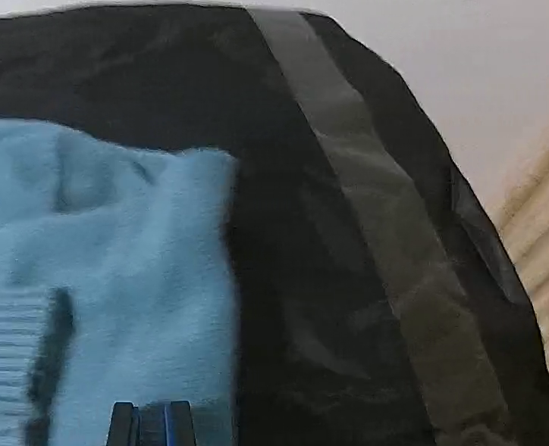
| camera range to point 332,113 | 26.8 cm |
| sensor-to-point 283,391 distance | 15.8 cm |
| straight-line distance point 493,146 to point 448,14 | 31.3 cm |
